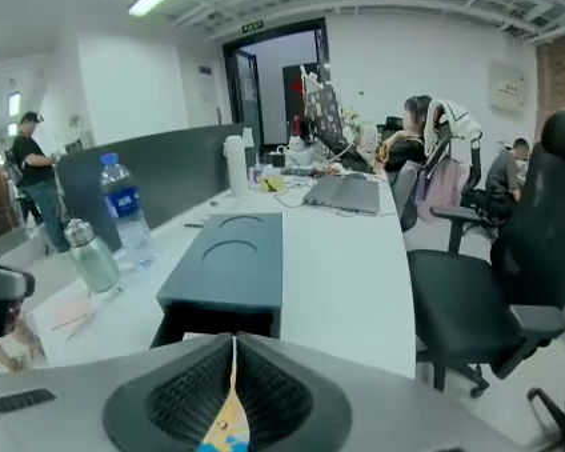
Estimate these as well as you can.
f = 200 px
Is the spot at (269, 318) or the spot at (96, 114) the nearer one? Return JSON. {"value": "spot at (269, 318)"}
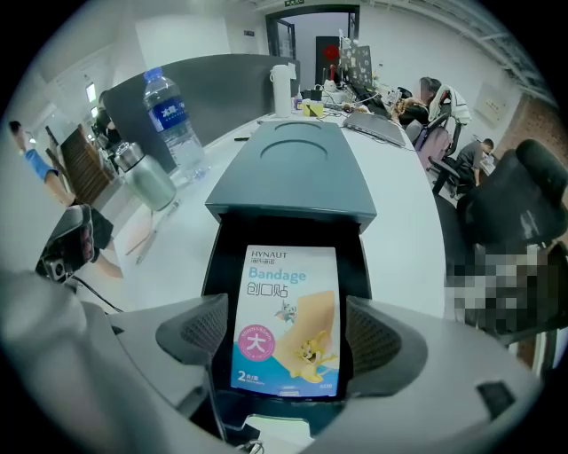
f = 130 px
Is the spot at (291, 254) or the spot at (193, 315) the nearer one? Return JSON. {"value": "spot at (193, 315)"}
